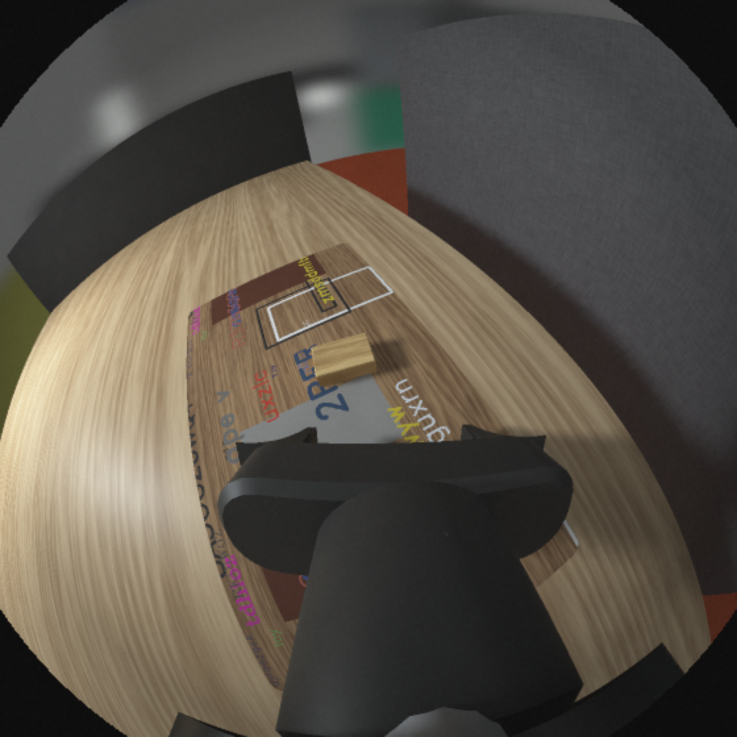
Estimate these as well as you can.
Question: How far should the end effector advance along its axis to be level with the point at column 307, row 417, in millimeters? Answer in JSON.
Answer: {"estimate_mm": 30}

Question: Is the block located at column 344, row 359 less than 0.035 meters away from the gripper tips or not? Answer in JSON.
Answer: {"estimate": false}

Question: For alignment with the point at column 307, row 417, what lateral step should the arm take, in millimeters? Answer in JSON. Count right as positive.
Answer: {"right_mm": -52}

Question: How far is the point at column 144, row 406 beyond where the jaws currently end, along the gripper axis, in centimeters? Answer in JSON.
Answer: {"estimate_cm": 4.9}

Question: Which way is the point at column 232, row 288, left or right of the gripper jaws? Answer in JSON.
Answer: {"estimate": "left"}

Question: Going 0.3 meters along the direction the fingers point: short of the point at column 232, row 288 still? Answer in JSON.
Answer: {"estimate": false}

